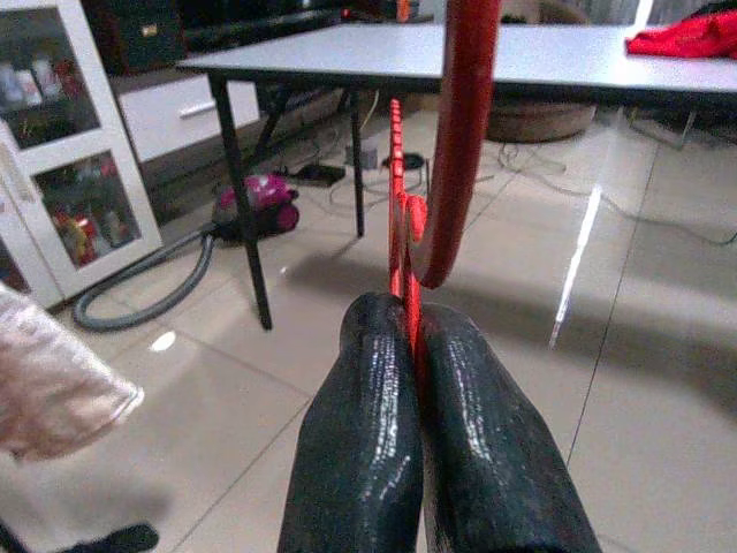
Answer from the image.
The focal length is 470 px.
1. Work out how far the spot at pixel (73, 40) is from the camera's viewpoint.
120.6 centimetres
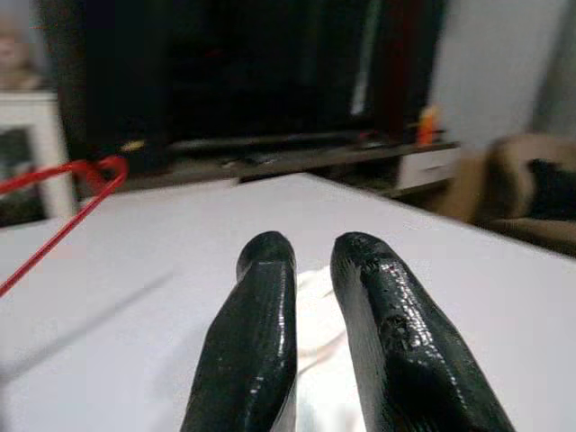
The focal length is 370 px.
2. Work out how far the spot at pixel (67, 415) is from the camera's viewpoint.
28.7 centimetres
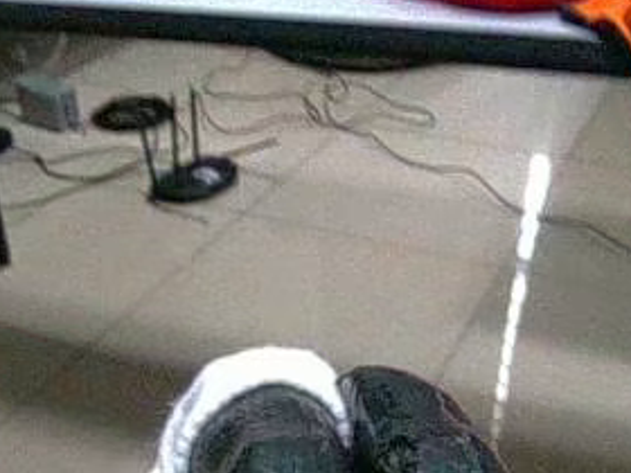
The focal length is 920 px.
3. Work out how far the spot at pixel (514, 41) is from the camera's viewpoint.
55.9 centimetres
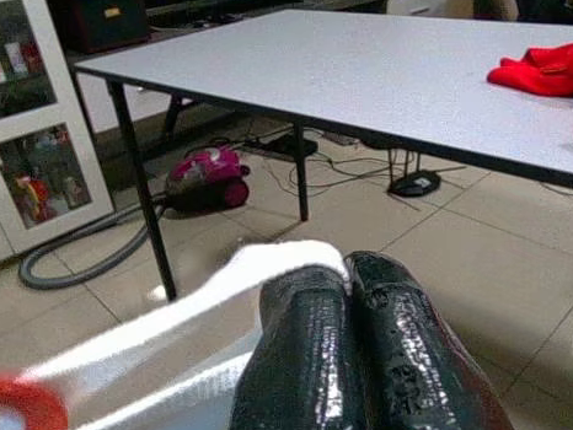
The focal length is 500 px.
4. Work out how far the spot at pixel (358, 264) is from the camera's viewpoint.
9.0 centimetres
